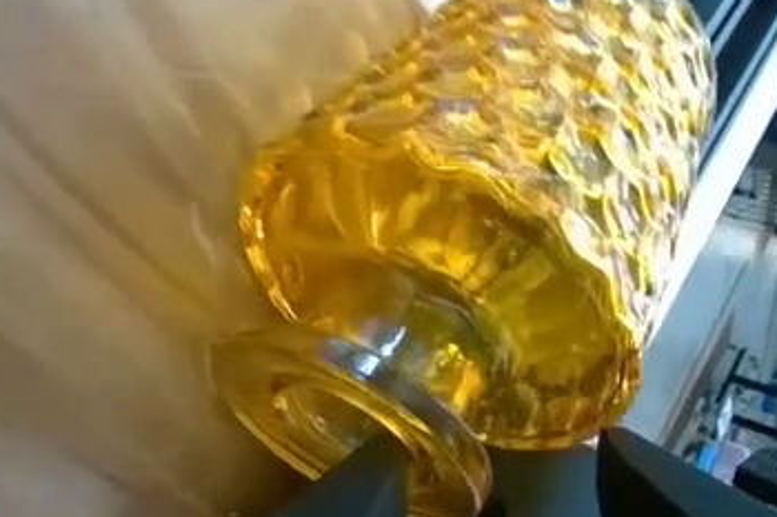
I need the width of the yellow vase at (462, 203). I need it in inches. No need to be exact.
Approximately 3 in.
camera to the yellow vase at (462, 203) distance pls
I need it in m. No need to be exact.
The depth is 0.10 m.
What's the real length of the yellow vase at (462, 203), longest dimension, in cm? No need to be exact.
around 11 cm
